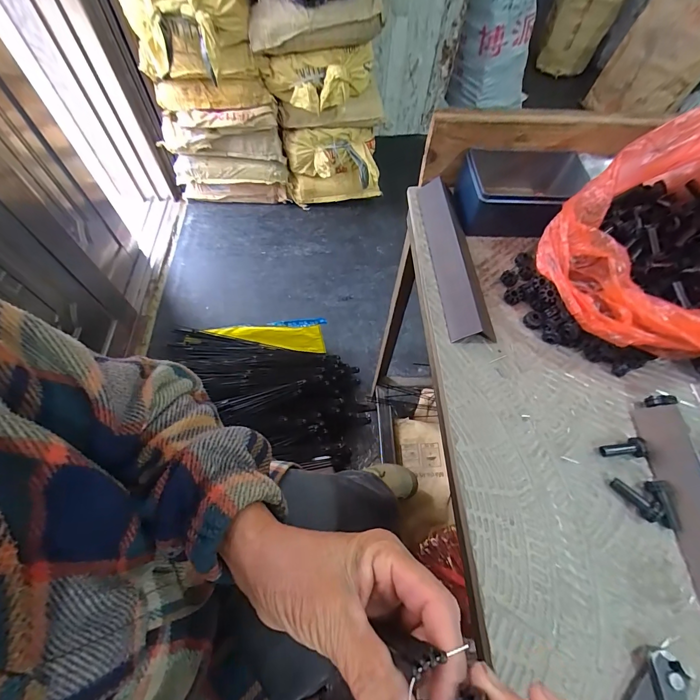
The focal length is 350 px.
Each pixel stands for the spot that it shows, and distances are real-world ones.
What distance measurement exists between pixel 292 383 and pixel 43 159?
1.043 m

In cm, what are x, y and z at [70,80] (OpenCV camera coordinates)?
(-107.2, -103.6, 135.8)

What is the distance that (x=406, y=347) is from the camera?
1.315 meters

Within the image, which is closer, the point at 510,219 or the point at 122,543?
the point at 122,543

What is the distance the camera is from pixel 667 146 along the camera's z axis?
344 mm

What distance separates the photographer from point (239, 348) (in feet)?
4.125

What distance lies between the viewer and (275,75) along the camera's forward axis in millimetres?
1320

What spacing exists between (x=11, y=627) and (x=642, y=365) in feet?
1.660

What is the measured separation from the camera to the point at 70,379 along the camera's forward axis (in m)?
0.237

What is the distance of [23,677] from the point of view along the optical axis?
0.134 metres

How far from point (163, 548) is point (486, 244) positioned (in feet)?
1.522

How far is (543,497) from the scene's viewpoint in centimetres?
31.1

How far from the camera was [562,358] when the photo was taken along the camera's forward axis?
0.381m

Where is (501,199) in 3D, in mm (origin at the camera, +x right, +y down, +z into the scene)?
(178, -177, 416)

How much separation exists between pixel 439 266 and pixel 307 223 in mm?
1423

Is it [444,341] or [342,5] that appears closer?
[444,341]

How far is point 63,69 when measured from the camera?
1327mm

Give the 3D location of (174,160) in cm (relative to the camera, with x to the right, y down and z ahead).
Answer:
(-79.7, -86.3, 160.9)

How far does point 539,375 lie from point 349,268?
1238 millimetres

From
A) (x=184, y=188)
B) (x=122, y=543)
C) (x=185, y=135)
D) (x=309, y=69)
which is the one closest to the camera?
(x=122, y=543)

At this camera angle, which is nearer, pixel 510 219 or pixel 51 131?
pixel 510 219

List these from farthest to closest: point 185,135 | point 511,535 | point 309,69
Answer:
point 185,135 → point 309,69 → point 511,535

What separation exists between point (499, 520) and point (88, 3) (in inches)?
70.79
